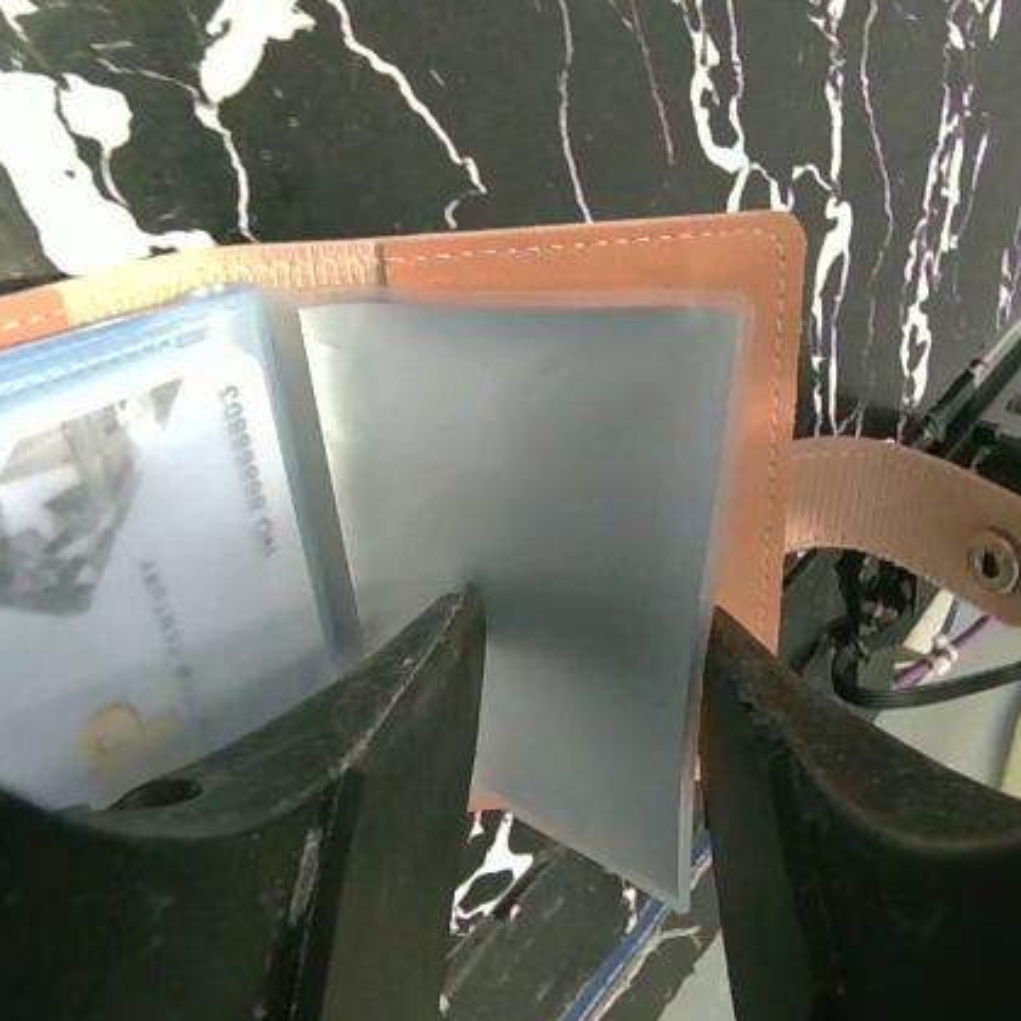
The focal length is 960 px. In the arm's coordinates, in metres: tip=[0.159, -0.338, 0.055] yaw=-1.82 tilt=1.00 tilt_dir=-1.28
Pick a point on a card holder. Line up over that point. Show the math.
Card holder: at (565, 251)
Going straight down, the gripper lands at: (409, 554)
Gap right in the picture ≈ 0.004 m
Gap up in the picture ≈ 0.056 m
Picture right, in the arm's axes = (cos(yaw), sin(yaw)) = (cos(-1.82), sin(-1.82)) = (-0.247, -0.969)
Picture up, in the arm's axes = (-sin(yaw), cos(yaw)) = (0.969, -0.247)
Move = gap right * picture right + gap up * picture up = 0.004 * (-0.247, -0.969) + 0.056 * (0.969, -0.247) = (0.053, -0.018) m
Target = tip + move = (0.159, -0.338) + (0.053, -0.018) = (0.212, -0.356) m
Distance to move = sqrt(0.053^2 + (-0.018)^2) = 0.056 m
Lined up to begin with (within 0.02 m)? 0.056 >= 0.02, so no
